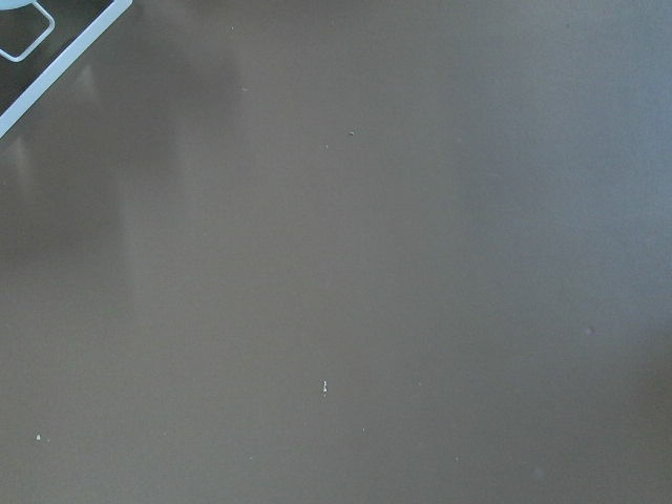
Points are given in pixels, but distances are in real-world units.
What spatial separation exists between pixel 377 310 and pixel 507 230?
11.7 centimetres

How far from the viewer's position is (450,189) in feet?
1.232

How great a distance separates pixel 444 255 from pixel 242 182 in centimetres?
16.4

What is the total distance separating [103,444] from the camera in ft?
1.150

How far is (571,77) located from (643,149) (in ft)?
0.261

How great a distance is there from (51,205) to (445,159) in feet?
0.992

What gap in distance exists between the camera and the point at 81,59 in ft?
1.256

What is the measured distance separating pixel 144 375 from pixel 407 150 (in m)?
0.259

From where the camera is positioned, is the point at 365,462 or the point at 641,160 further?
the point at 641,160

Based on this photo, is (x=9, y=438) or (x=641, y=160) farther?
(x=641, y=160)

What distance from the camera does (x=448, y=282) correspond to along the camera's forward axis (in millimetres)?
367

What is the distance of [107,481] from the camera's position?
1.141 ft

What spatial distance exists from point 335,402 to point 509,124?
9.90 inches

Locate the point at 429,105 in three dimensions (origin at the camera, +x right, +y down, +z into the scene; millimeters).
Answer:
(73, -117, 383)

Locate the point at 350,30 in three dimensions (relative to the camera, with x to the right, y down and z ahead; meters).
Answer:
(0.011, -0.178, 0.389)

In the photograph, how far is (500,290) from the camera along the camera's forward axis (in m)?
0.367

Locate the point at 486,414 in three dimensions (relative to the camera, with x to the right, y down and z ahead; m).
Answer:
(0.110, 0.116, 0.357)

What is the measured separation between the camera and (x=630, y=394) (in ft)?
1.180

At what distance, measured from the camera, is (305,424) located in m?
0.354

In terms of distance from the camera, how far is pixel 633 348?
1.192 feet

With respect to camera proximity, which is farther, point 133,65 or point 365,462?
point 133,65
